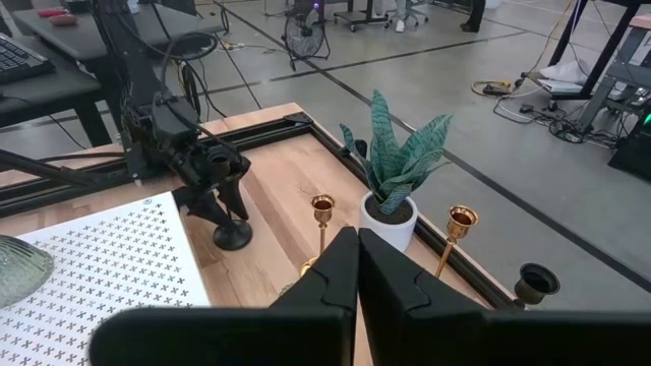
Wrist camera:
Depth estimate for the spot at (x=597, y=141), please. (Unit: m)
2.66 m

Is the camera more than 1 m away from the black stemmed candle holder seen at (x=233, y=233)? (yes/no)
no

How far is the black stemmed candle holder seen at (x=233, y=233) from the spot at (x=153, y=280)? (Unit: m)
0.24 m

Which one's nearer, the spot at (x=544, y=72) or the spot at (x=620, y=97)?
the spot at (x=620, y=97)

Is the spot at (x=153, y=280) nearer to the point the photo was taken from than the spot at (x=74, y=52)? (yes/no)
yes

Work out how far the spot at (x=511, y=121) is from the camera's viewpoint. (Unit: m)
2.88 m

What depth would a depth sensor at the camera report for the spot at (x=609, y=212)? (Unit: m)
1.99 m

